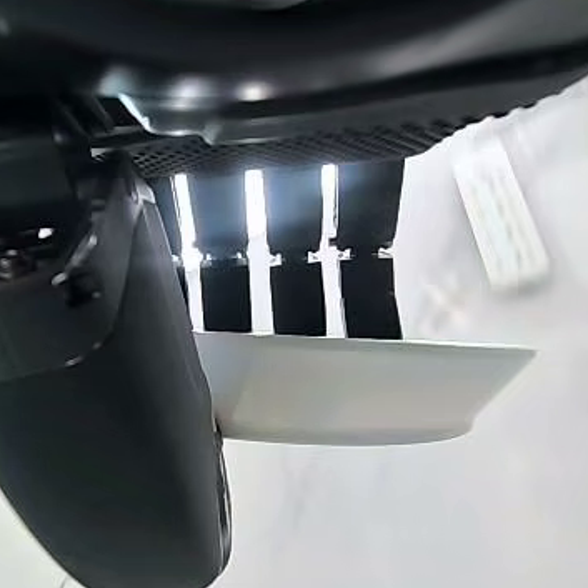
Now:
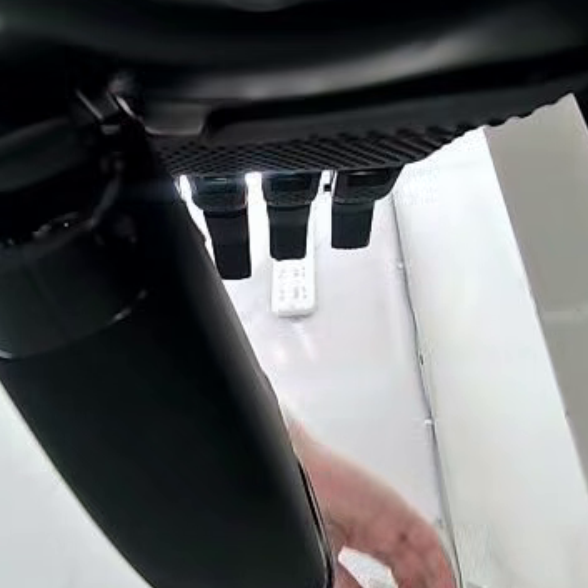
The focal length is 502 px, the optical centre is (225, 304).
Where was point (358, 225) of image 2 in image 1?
moved
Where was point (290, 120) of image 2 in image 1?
on the gripper
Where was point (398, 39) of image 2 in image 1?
on the gripper
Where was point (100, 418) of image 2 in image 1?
on the gripper
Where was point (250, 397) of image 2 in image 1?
on the gripper
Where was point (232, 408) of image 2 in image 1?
on the gripper
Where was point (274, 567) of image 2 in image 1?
on the gripper
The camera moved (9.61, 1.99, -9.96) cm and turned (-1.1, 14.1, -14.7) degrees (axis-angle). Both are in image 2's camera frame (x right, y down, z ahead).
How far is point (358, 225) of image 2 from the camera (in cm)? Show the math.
Same point in image 1: it moved, so can't triangulate
Estimated depth ≈ 15.7 cm
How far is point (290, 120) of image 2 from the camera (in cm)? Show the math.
Same point in image 1: it moves with the camera, so can't triangulate
Estimated depth ≈ 5.7 cm
